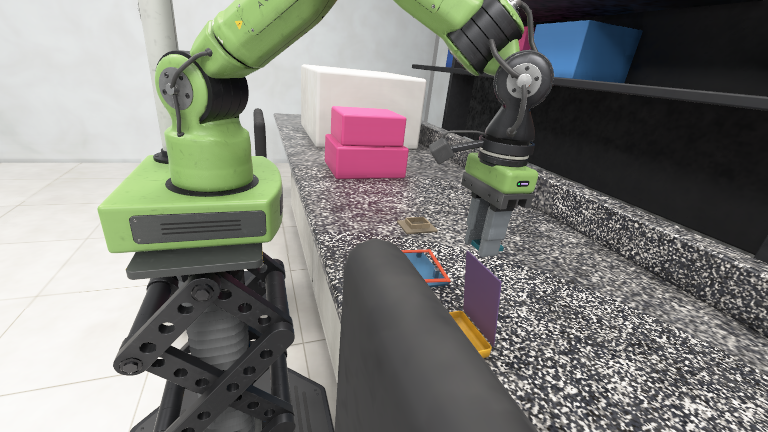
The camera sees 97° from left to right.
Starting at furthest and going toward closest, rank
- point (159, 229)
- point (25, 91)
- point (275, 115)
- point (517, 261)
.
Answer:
point (25, 91) → point (275, 115) → point (517, 261) → point (159, 229)

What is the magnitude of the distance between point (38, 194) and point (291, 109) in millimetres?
2279

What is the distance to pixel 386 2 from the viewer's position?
371.0cm

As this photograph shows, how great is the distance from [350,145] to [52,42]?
11.312 ft

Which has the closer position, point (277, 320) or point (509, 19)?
point (509, 19)

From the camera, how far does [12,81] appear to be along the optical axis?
2993mm

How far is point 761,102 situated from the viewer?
79.8 cm

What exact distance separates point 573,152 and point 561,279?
4.061 ft

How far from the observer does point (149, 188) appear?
1.833ft

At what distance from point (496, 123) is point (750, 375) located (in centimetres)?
66.3

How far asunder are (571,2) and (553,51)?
18.7cm

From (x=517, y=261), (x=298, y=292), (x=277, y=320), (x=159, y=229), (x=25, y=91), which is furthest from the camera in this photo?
(x=25, y=91)

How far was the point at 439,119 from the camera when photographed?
12.974 ft

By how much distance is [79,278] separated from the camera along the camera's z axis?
1.811m

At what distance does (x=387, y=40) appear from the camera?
387.5cm

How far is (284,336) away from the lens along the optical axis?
2.142 ft

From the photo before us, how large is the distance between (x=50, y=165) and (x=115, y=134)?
0.621m

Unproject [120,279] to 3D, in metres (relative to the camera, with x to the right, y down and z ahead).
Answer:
(-1.417, 0.341, 1.836)

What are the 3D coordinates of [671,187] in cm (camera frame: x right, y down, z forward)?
(116.8, -11.6, 138.7)

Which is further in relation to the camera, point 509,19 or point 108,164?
point 108,164

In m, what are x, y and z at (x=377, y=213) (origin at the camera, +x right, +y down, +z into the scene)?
(-0.021, -0.008, 1.080)

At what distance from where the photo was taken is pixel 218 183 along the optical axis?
0.559 metres
